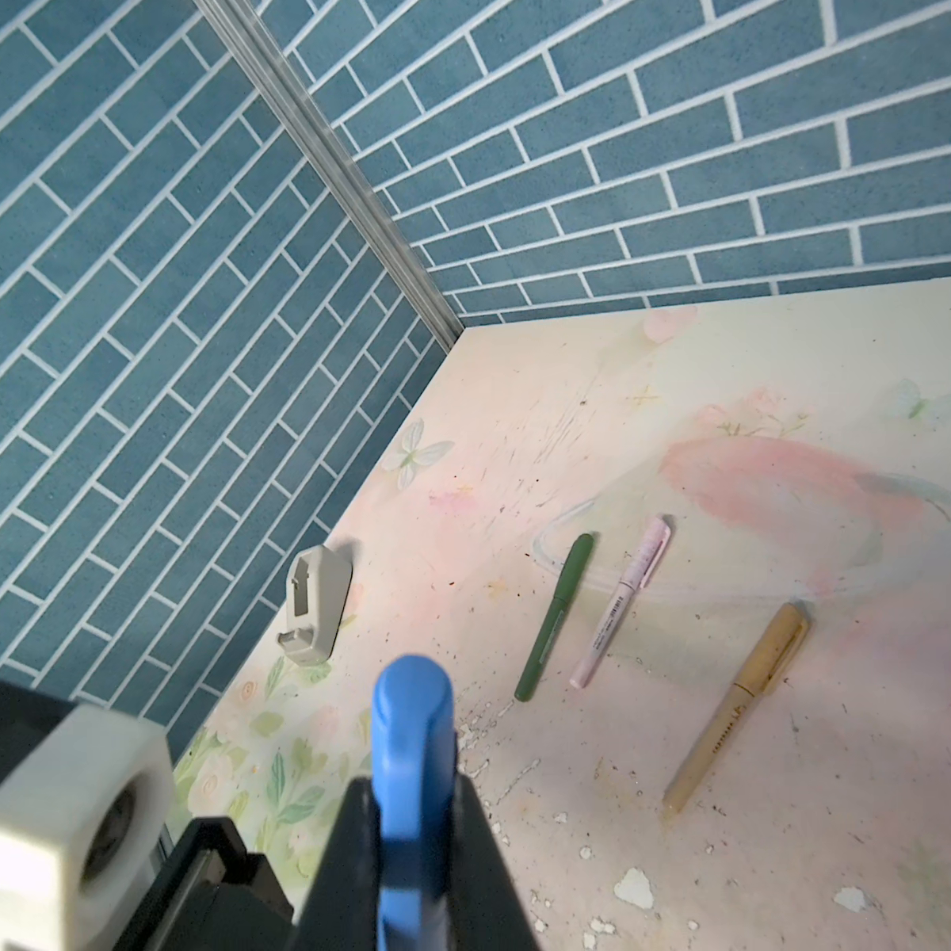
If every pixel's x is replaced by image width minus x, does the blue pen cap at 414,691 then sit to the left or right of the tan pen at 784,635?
right
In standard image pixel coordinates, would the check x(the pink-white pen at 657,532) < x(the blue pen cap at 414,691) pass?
no
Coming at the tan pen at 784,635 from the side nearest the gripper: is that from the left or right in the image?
left
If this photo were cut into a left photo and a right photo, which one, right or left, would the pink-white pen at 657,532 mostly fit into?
right
